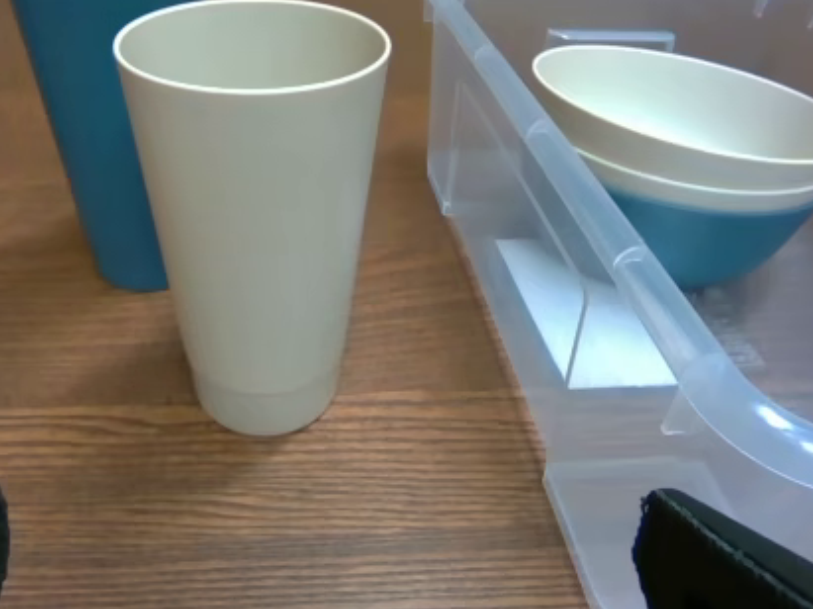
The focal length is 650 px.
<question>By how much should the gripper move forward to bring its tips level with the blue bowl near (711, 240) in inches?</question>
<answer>8.8 in</answer>
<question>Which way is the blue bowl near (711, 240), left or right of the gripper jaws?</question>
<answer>Right</answer>
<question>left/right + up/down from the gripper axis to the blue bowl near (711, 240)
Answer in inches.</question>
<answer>Right by 7.5 in, down by 1.9 in</answer>
